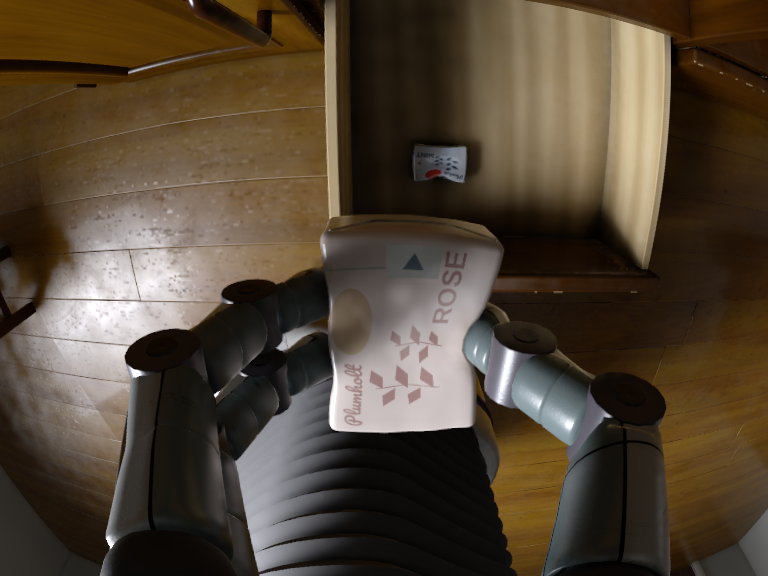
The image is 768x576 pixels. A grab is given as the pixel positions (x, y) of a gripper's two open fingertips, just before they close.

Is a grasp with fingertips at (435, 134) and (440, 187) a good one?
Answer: Yes

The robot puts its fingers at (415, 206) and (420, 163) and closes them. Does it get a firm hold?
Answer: No

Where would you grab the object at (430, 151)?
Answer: [[438, 184], [439, 138]]

